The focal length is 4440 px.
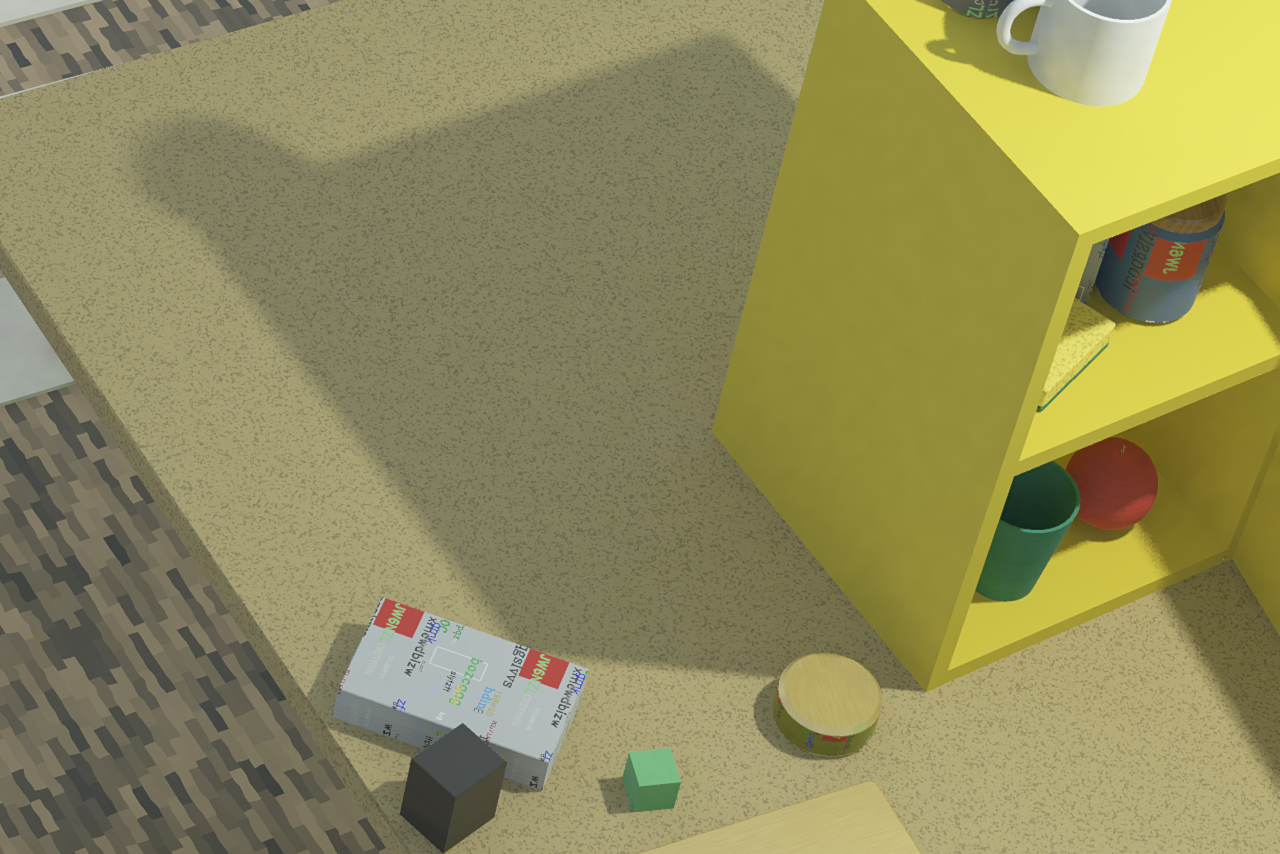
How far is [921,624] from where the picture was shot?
3586 millimetres

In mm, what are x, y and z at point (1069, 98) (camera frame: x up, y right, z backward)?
(246, 321, -3322)

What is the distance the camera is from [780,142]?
402.5cm

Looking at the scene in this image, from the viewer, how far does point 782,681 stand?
3.553 m

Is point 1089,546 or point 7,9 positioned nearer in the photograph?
point 1089,546

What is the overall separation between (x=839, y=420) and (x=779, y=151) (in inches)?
19.40

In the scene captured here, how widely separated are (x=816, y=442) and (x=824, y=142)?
0.283 m

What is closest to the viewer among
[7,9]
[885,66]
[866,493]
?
[885,66]

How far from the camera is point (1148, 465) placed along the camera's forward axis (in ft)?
12.173

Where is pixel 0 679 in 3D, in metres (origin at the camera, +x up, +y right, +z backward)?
(-0.249, -0.632, -4.387)

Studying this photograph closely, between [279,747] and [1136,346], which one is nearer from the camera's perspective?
[1136,346]

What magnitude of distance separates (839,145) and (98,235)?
713 mm

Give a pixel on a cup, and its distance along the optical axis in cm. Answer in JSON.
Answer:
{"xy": [1028, 531], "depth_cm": 358.7}

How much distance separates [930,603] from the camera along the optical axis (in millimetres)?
3564

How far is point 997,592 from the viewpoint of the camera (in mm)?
3661

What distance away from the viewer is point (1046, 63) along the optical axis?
10.883ft

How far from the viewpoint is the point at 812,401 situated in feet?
11.863

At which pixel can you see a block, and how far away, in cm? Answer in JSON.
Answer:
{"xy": [453, 787], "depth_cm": 337.8}

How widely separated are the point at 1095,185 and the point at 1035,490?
461 millimetres
